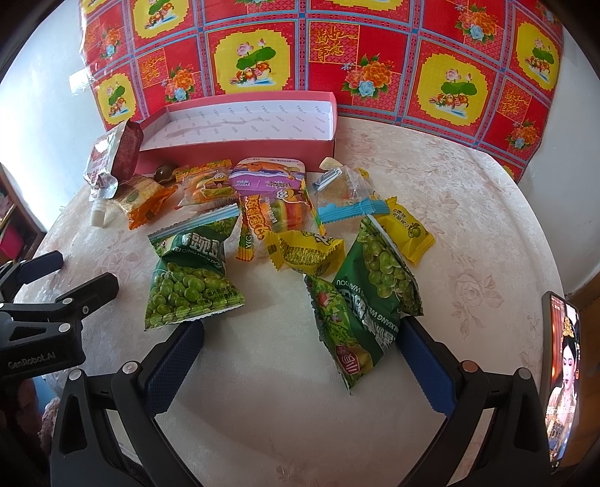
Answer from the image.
- Depth-wise, how much farther is the spot at <393, 65> than the spot at <351, 310>?
- 125 mm
- Which of the spot at <310, 85> and the spot at <198, 282> is at the front, depth-wise?
- the spot at <198, 282>
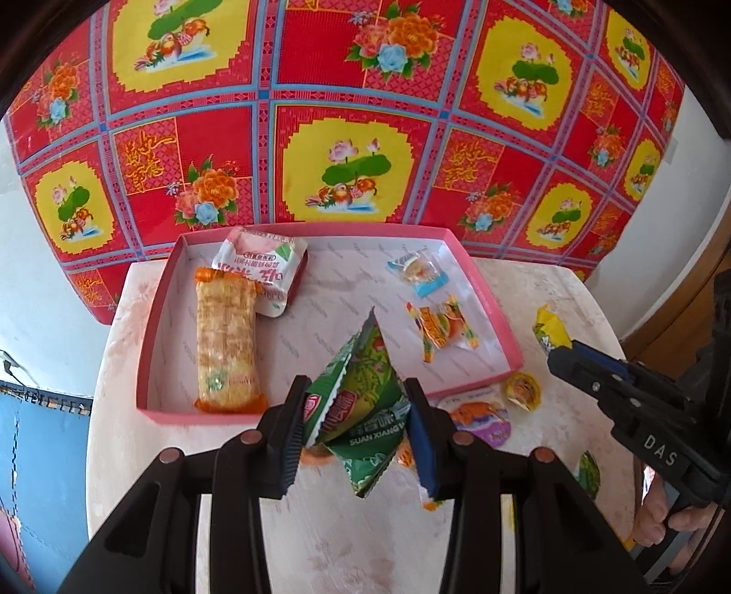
- Depth-wise, how much farther is the spot at <383, 287> than the spot at <347, 168>?
- 37 mm
